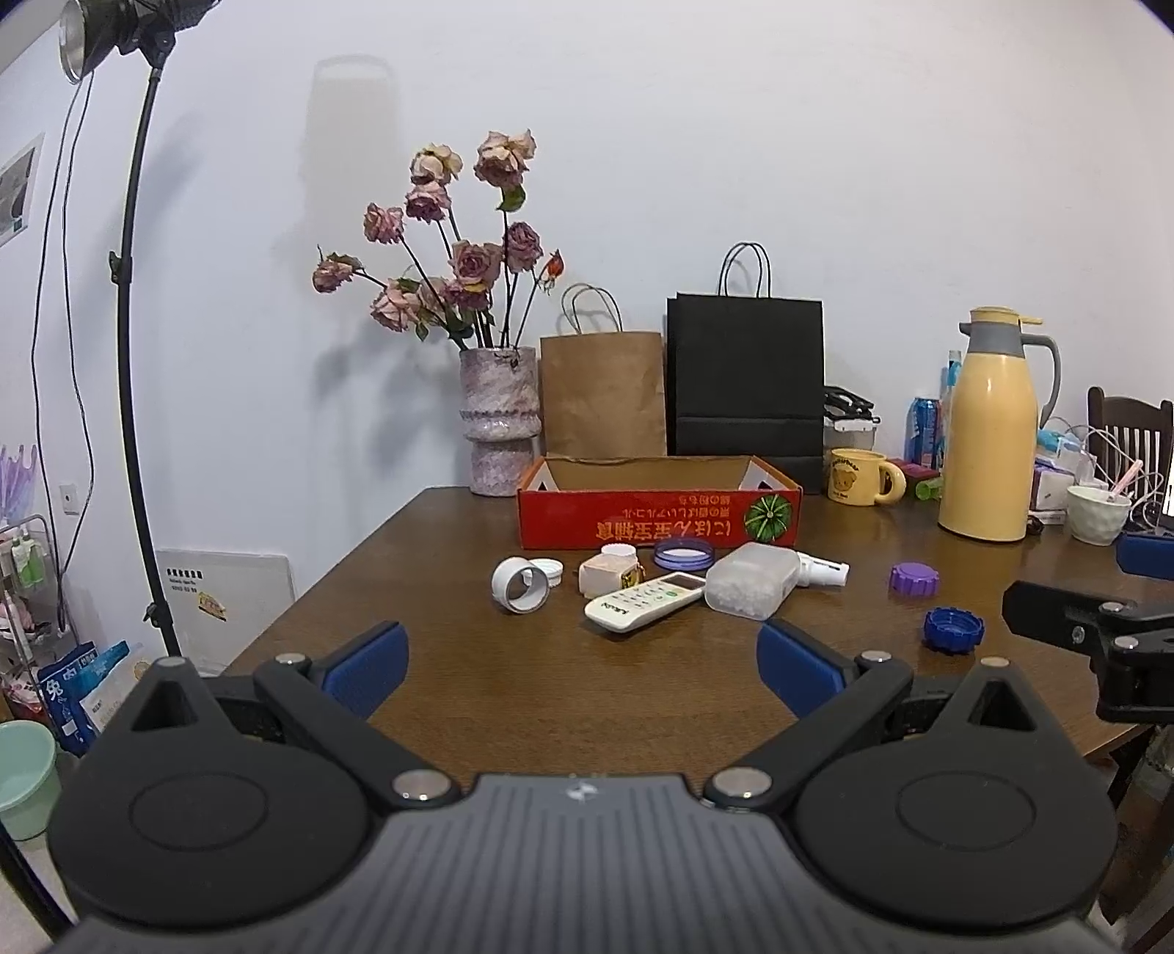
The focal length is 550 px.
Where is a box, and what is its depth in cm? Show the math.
Position in the image: (727, 501)
Opposite edges: (518, 503), (800, 501)
Apparent span = √((800 − 518)² + (503 − 501)²) = 282 px
Real span ≈ 32.6 cm
Distance from the camera = focal length × real span ÷ apparent span = 550 × 32.6 ÷ 282 = 63.6 cm
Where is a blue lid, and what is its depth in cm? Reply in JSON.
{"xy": [952, 630], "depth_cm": 34.7}
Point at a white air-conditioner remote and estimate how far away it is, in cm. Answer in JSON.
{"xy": [633, 607], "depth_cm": 42.3}
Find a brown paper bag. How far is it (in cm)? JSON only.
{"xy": [601, 382], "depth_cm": 89.2}
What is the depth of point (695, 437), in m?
0.858
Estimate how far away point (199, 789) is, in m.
0.047
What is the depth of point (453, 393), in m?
0.963
